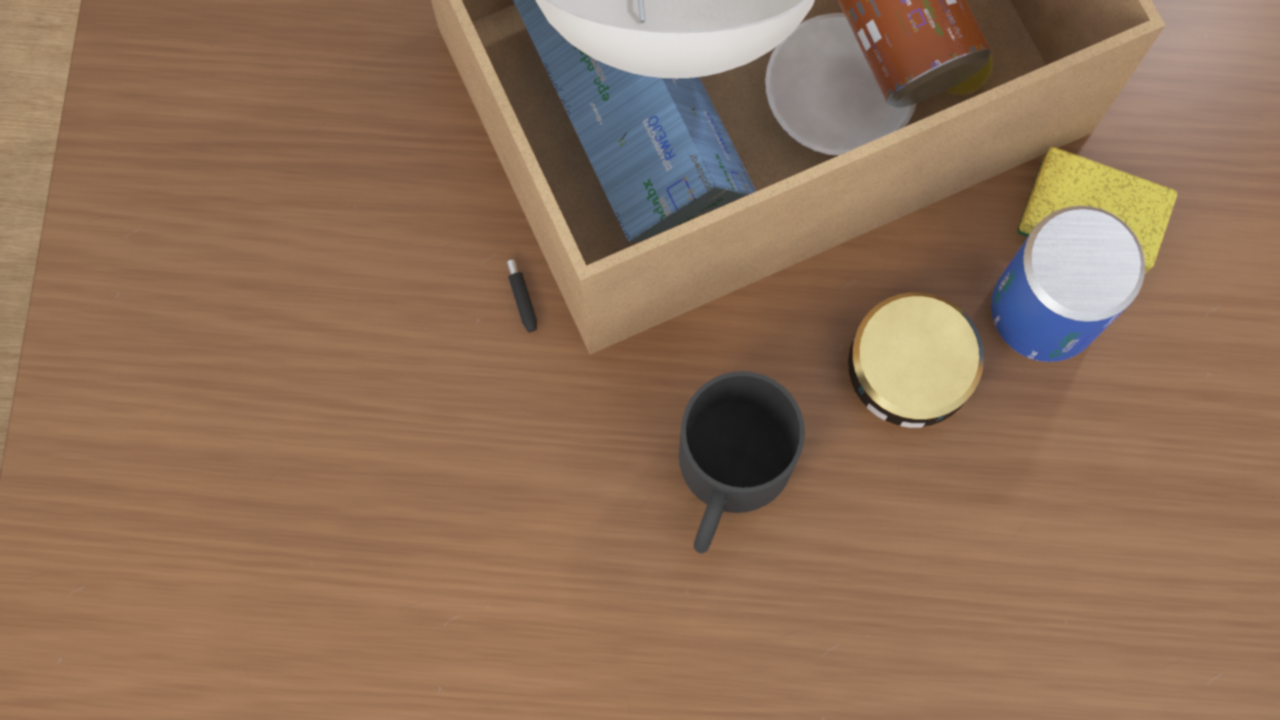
Q1. Give me the direct distance from the plug @ (522, 297) to pixel (890, 268). Answer in centimetres.
A1. 24.9cm

Q2. The plug @ (522, 297) is how far from the camera, in centimetres?
A2. 113.1cm

Q3. How far does the camera sit from the can @ (915, 359), in centimetres?
A3. 109.4cm

Q4. Work out how far the mug @ (738, 445) is from the camera's viewpoint. Answer in centimetres.
A4. 111.2cm

